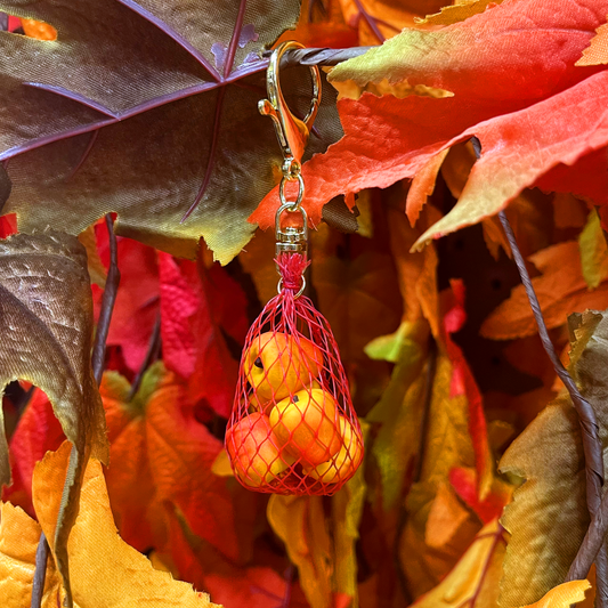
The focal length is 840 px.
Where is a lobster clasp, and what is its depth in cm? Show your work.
Pixel: (284, 115)
Edge pixels: (283, 42), (294, 178)
Apparent span = √((294 - 283)² + (178 - 42)²) = 136 px
Real span ≈ 3.8 cm
Distance = focal length · real span / apparent span = 840 · 3.8 / 136 = 23.5 cm
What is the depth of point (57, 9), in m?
0.247
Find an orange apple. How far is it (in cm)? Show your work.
Pixel: (307, 426)
Edge pixels: (294, 395), (322, 461)
Apparent span = √((322 - 294)² + (461 - 395)²) = 72 px
Real span ≈ 2.0 cm
Distance = focal length · real span / apparent span = 840 · 2.0 / 72 = 23.3 cm
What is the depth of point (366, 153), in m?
0.223
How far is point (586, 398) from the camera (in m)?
0.240
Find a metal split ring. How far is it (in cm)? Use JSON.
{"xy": [300, 193], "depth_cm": 22.9}
